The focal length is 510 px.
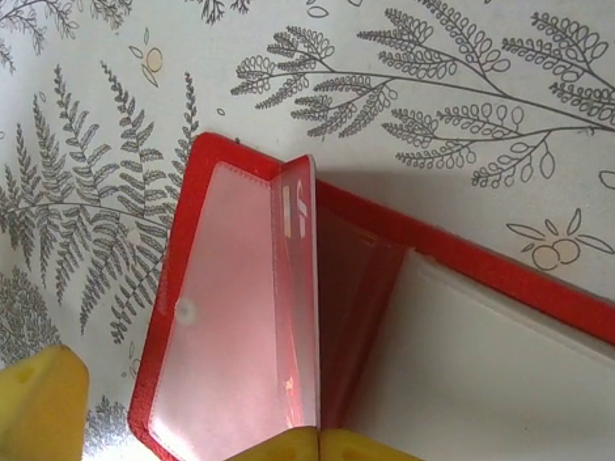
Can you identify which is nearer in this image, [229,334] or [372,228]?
[372,228]

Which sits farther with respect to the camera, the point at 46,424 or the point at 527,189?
the point at 46,424

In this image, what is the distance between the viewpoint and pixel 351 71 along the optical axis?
12.4cm

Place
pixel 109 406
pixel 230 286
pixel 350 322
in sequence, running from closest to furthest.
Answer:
pixel 350 322, pixel 230 286, pixel 109 406

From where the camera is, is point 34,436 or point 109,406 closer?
point 34,436

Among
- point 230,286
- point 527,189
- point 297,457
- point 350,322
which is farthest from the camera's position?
point 230,286

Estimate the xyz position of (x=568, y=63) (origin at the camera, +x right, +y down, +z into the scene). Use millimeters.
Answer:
(49, -31, 97)

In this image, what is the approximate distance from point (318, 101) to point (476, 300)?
0.062m

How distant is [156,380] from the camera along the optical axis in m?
0.174

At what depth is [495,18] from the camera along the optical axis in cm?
10.4

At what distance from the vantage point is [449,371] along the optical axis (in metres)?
0.113

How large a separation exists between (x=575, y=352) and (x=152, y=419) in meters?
0.141

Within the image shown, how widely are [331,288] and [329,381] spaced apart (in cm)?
2.4

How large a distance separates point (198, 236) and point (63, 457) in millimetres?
69

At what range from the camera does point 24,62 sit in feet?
0.686

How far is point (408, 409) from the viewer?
0.120 meters

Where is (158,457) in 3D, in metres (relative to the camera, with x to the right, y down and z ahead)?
(-0.053, 0.081, 0.177)

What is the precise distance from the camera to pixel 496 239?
0.107 m

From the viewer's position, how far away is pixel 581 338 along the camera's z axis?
98 mm

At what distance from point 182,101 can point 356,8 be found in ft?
0.204

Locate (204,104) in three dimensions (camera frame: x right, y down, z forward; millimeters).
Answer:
(-30, -37, 152)

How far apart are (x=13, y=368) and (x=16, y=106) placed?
0.130 meters

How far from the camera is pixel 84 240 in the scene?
0.195 m
